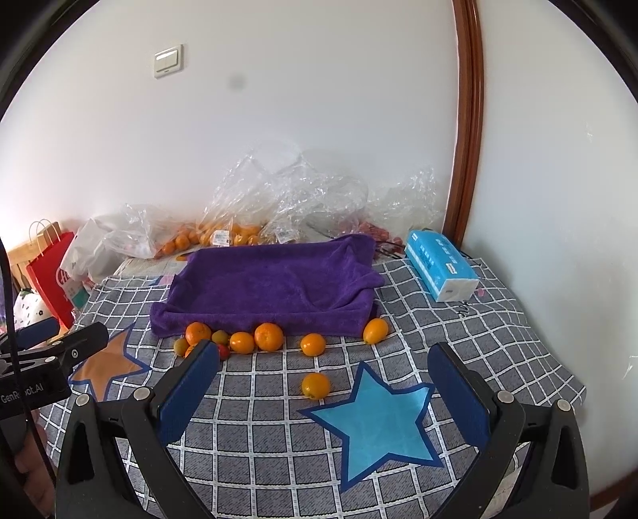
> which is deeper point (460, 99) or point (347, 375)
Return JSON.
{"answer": "point (460, 99)"}
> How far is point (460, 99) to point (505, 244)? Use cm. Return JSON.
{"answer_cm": 41.2}
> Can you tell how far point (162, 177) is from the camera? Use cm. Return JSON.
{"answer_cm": 53.8}
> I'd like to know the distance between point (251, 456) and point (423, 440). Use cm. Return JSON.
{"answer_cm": 19.0}
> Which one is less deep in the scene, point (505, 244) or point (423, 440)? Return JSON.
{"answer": "point (423, 440)"}
